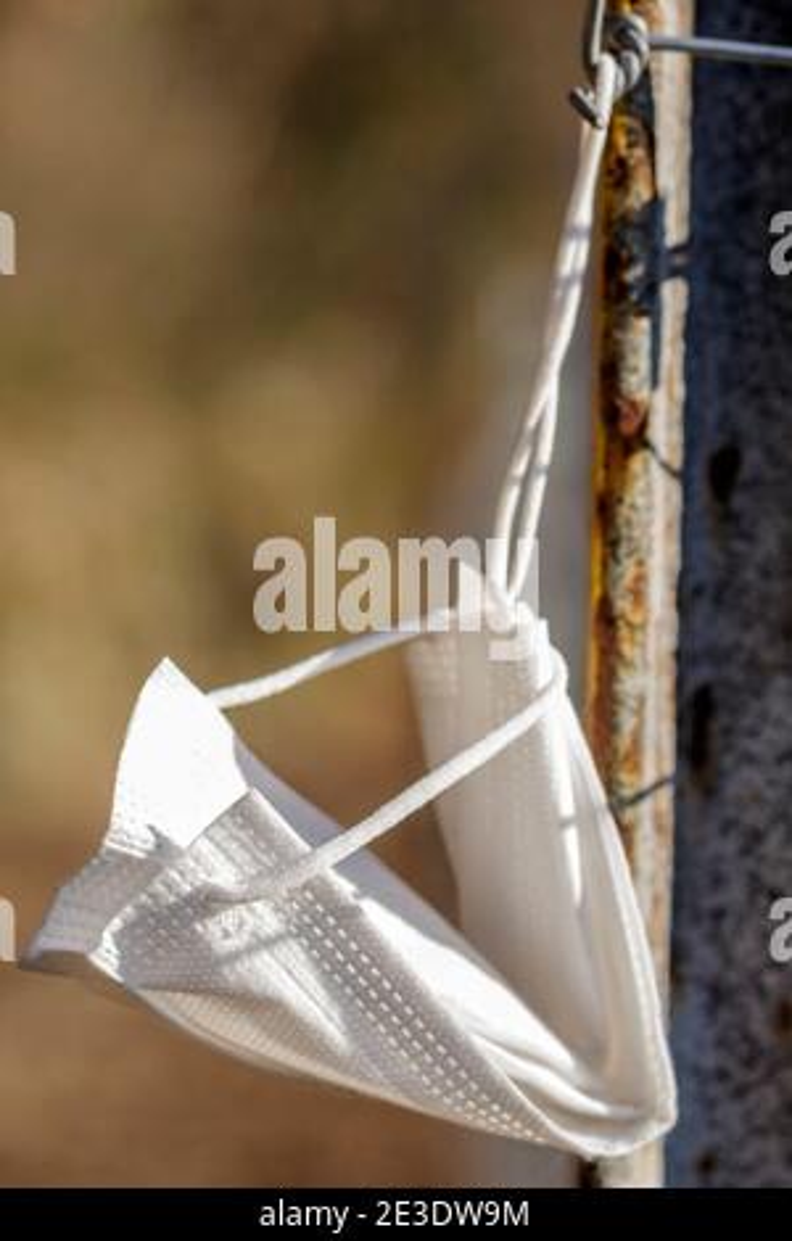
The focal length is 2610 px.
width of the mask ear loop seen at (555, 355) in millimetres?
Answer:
4 millimetres
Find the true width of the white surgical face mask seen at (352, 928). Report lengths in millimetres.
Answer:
182 millimetres
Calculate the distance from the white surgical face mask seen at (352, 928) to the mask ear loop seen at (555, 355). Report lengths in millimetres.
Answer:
116 millimetres
